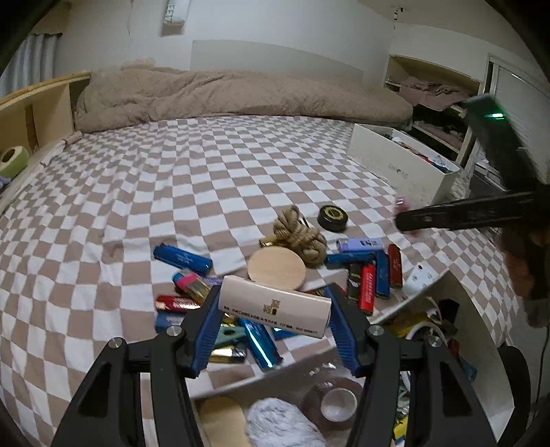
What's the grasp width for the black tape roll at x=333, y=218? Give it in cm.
4.7 centimeters

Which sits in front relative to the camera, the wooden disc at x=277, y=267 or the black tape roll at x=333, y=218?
The wooden disc

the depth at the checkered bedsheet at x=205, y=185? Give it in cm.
37.8 centimeters

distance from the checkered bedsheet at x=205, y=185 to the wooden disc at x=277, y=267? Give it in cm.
23.3 centimeters

